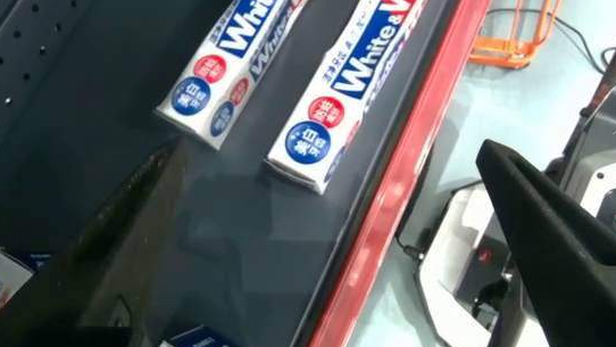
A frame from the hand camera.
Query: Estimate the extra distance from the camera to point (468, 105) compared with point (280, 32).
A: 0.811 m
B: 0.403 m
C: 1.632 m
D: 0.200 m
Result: A
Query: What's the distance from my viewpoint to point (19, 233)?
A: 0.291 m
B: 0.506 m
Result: A
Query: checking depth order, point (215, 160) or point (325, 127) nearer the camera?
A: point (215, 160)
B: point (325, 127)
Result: B
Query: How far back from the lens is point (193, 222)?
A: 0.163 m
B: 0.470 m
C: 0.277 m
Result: C
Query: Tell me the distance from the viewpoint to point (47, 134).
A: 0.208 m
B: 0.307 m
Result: B
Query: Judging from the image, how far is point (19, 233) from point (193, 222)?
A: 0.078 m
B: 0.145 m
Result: B
